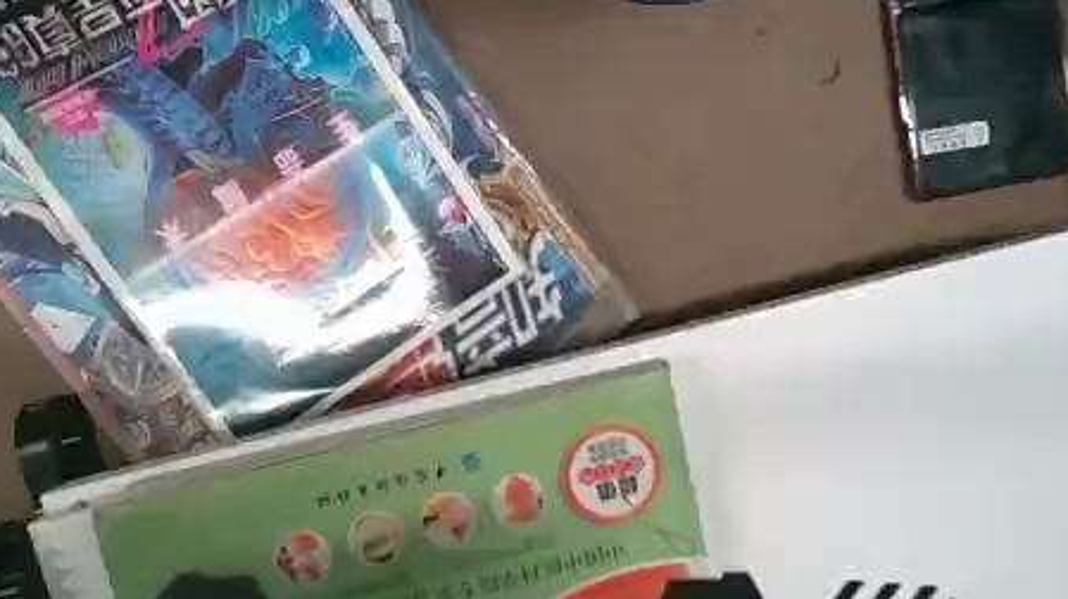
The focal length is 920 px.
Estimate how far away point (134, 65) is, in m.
0.355
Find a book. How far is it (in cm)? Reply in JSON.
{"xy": [462, 571], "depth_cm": 27.9}
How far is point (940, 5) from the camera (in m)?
0.391
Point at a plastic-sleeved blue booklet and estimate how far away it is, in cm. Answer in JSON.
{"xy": [177, 371], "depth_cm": 35.7}
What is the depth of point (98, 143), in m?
0.349
